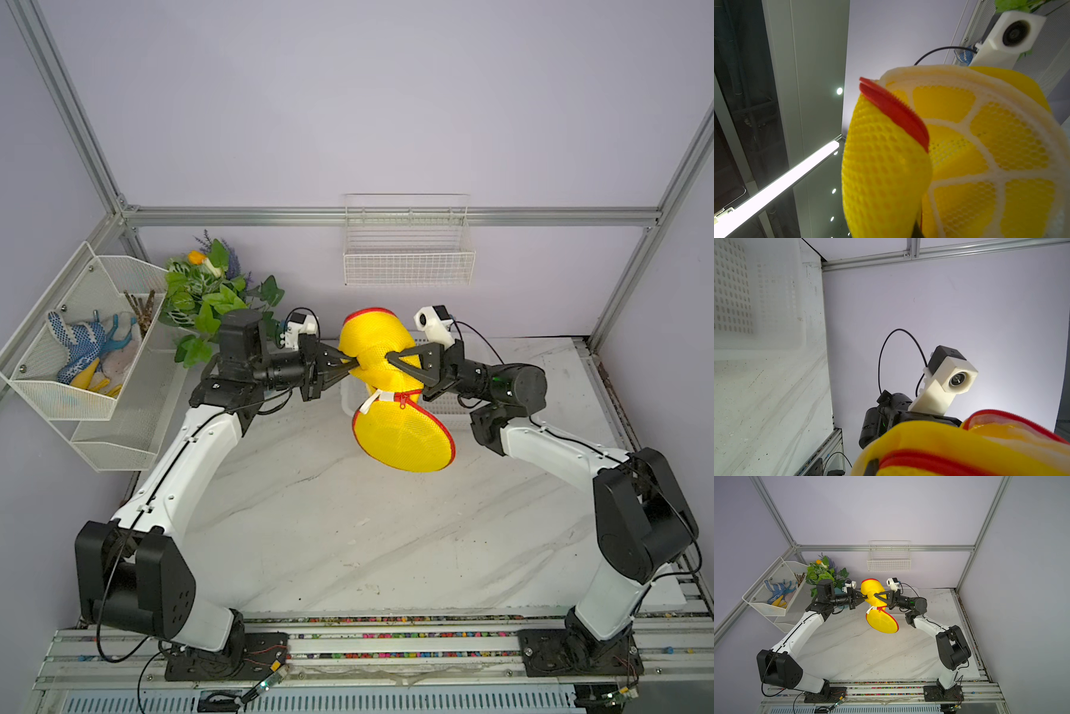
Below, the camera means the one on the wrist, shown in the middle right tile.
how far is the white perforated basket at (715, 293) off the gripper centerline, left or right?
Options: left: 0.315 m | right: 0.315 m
left: 0.315 m
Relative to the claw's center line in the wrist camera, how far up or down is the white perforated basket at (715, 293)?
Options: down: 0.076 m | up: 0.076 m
up: 0.076 m
